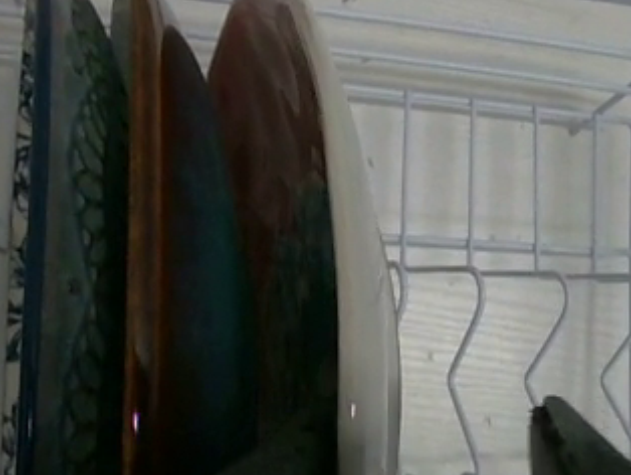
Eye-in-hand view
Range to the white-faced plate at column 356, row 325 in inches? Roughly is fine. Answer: 5 inches
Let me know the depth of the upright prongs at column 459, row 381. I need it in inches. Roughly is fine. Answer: 14 inches
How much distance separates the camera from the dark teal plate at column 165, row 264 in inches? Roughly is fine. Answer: 5 inches
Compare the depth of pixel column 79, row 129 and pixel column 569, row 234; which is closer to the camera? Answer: Pixel column 79, row 129
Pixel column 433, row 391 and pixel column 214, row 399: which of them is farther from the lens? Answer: Pixel column 433, row 391
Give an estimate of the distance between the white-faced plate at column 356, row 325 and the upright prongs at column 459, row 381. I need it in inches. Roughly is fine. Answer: 9 inches
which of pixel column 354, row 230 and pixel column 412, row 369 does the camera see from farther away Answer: Pixel column 412, row 369
